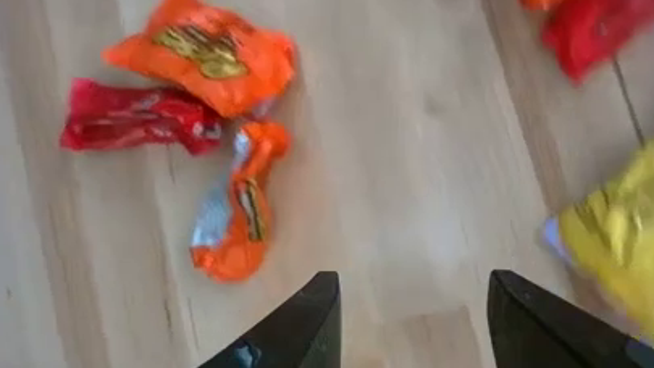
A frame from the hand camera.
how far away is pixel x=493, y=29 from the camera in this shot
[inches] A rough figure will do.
It's about 9 inches away.
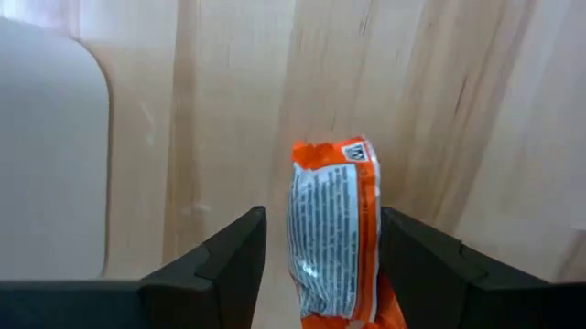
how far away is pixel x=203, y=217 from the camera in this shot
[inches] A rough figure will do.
It's about 5 inches away.
